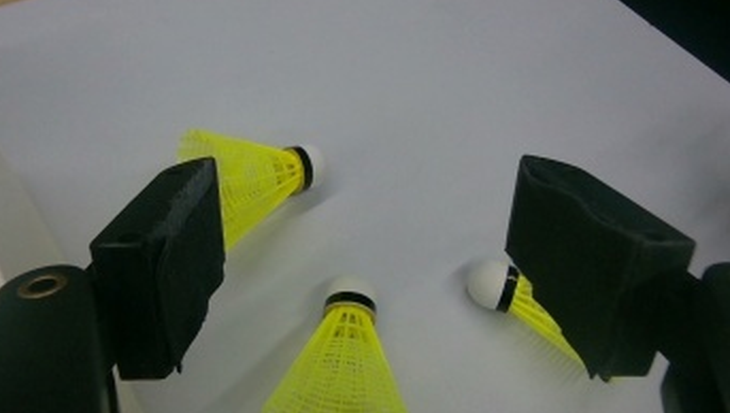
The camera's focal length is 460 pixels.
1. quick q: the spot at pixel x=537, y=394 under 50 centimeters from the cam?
Yes
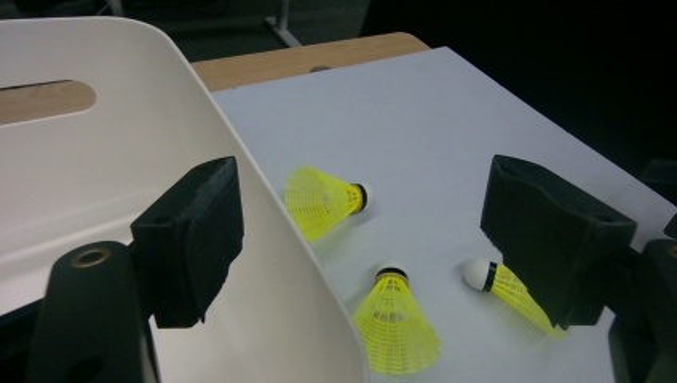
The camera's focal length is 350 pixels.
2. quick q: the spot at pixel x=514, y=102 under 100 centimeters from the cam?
Yes
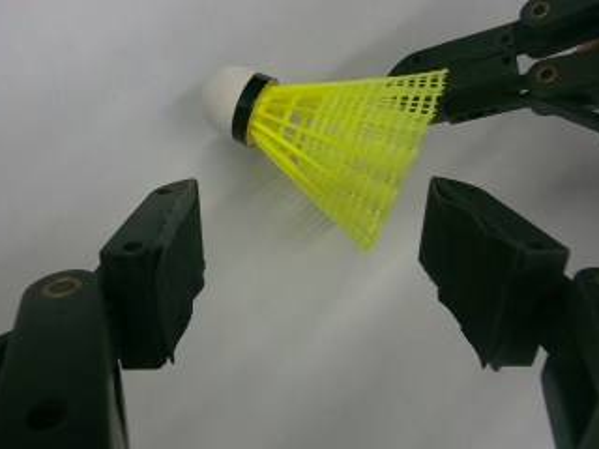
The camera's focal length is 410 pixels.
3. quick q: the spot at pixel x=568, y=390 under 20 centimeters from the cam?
Yes
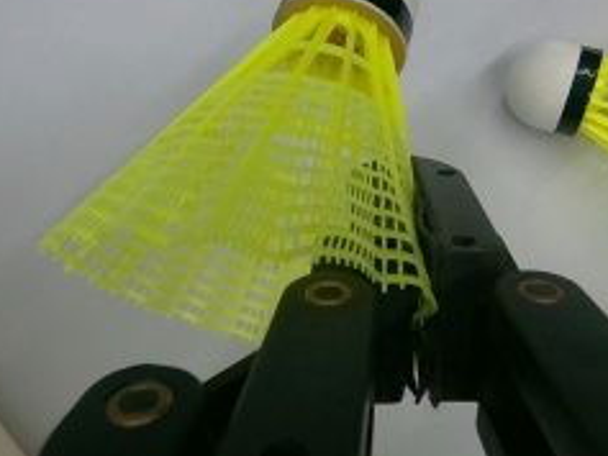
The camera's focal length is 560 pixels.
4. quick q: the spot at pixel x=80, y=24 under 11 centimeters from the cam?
No
